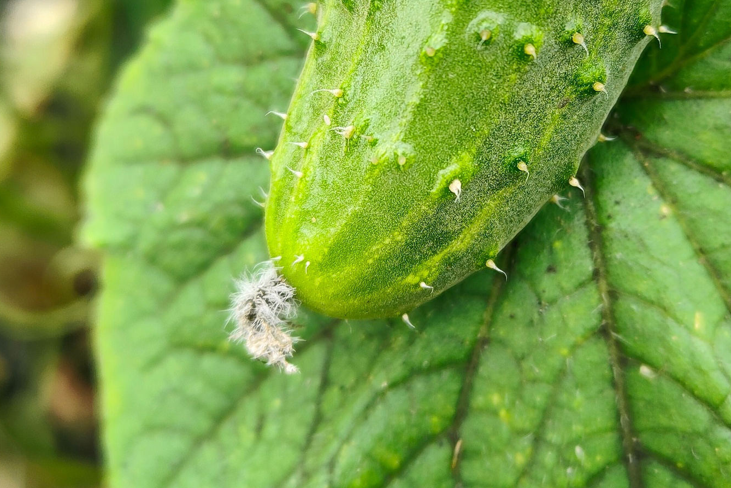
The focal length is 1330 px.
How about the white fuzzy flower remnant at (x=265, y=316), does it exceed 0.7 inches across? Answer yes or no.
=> no
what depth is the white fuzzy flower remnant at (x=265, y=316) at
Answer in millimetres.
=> 145 millimetres
